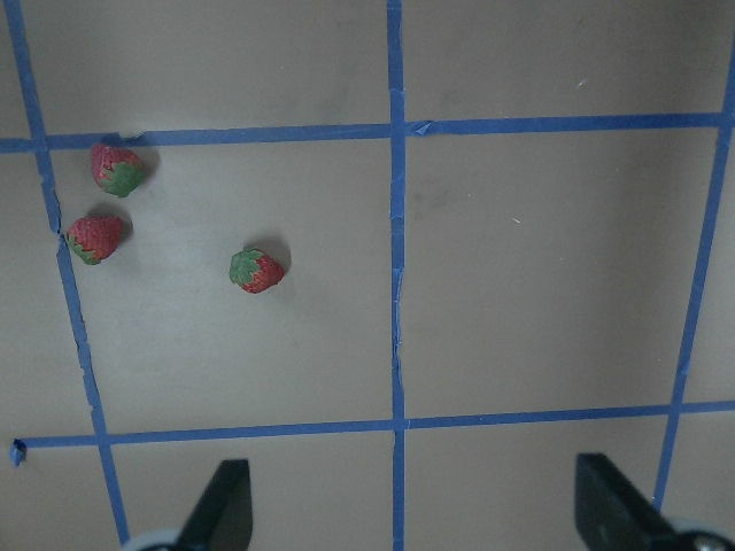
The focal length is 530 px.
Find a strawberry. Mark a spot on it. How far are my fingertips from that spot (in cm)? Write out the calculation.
Where the fingertips would meet: pixel (409, 469), depth ≈ 16.0 cm
Strawberry: pixel (256, 272), depth ≈ 36.3 cm
Forward = object depth - fingertip depth = 36.3 - 16.0 = 20.3 cm
Right of the fingertips ≈ -8.9 cm
Down from the fingertips ≈ -6.1 cm
Total distance = √(forward² + right² + down²) = √(20.3² + (-8.9)² + (-6.1)²) = 23.0 cm
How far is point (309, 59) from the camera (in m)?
0.349
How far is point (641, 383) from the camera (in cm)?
44.0
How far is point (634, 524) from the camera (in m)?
0.113
